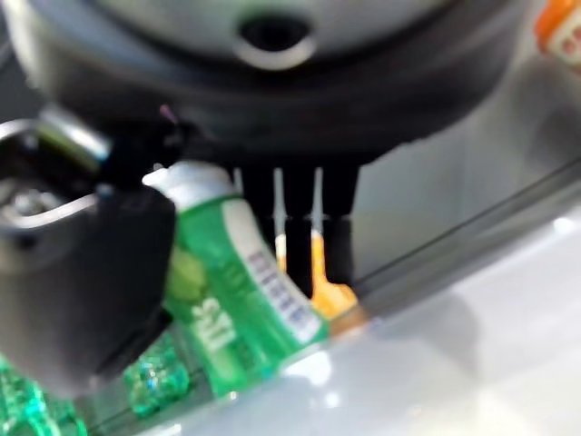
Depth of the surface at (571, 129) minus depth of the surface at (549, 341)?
The offset in depth of the surface at (571, 129) relative to the surface at (549, 341) is 21.0 cm.
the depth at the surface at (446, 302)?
The camera sees the surface at (446, 302) at a depth of 7.1 cm.
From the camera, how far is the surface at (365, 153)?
The surface at (365, 153) is at a depth of 7.2 cm.
